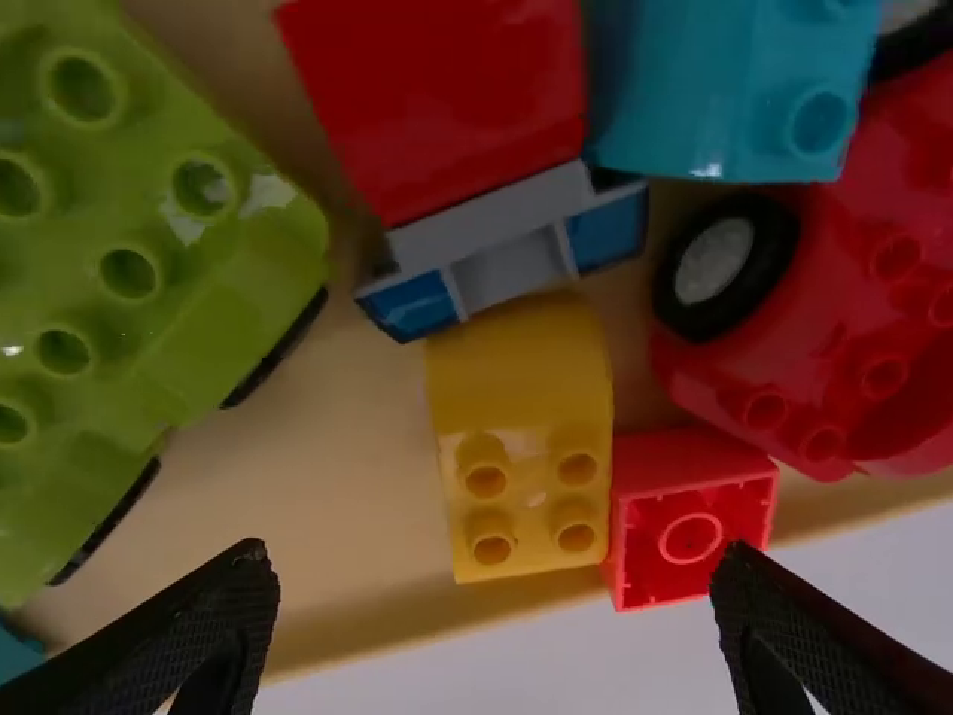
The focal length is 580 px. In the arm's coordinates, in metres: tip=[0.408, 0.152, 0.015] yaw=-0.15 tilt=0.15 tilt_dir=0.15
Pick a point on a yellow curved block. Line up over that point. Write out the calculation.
Yellow curved block: at (523, 438)
Where the gripper would land: (480, 516)
Error right in the picture: about 0.008 m
Error up in the picture: about 0.016 m
Picture right, in the arm's axes = (cos(yaw), sin(yaw)) = (cos(-0.15), sin(-0.15)) = (0.989, -0.149)
Picture up, in the arm's axes = (-sin(yaw), cos(yaw)) = (0.149, 0.989)
Move = error right * picture right + error up * picture up = 0.008 * (0.989, -0.149) + 0.016 * (0.149, 0.989) = (0.010, 0.015) m
Goal = tip + move = (0.408, 0.152) + (0.010, 0.015) = (0.418, 0.167) m
Distance to move = sqrt(0.010^2 + 0.015^2) = 0.018 m
Lined up before the move (within 0.02 m)? 0.018 < 0.02, so yes
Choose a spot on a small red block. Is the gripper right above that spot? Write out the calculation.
Small red block: at (691, 519)
Where the gripper would land: (480, 516)
Error right in the picture: about 0.042 m
Error up in the picture: about -0.005 m
Picture right, in the arm's axes = (cos(yaw), sin(yaw)) = (cos(-0.15), sin(-0.15)) = (0.989, -0.149)
Picture up, in the arm's axes = (-sin(yaw), cos(yaw)) = (0.149, 0.989)
Move = error right * picture right + error up * picture up = 0.042 * (0.989, -0.149) + (-0.005) * (0.149, 0.989) = (0.041, -0.011) m
Goal = tip + move = (0.408, 0.152) + (0.041, -0.011) = (0.449, 0.141) m
Distance to move = sqrt(0.041^2 + (-0.011)^2) = 0.042 m
Lined up (within 0.02 m)? 0.042 >= 0.02, so no
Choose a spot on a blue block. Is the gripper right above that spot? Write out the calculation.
Blue block: at (745, 91)
Where the gripper would land: (480, 516)
Error right in the picture: about 0.034 m
Error up in the picture: about 0.072 m
Picture right, in the arm's axes = (cos(yaw), sin(yaw)) = (cos(-0.15), sin(-0.15)) = (0.989, -0.149)
Picture up, in the arm's axes = (-sin(yaw), cos(yaw)) = (0.149, 0.989)
Move = error right * picture right + error up * picture up = 0.034 * (0.989, -0.149) + 0.072 * (0.149, 0.989) = (0.044, 0.066) m
Goal = tip + move = (0.408, 0.152) + (0.044, 0.066) = (0.452, 0.218) m
Distance to move = sqrt(0.044^2 + 0.066^2) = 0.079 m
Lined up (within 0.02 m)? 0.079 >= 0.02, so no
